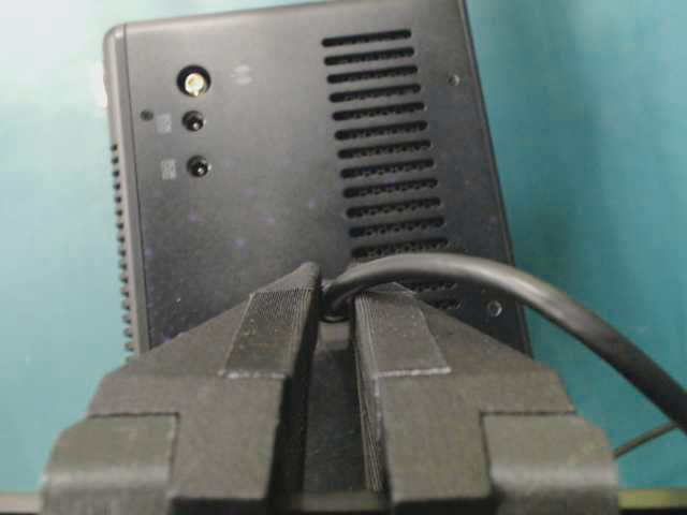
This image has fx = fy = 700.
* **the point at (555,485) range from camera:** 0.076 m
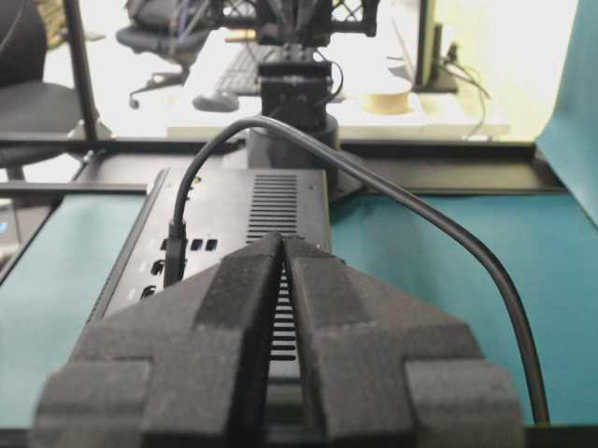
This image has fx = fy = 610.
* **the point at (76,206) range from camera:** 0.763 m
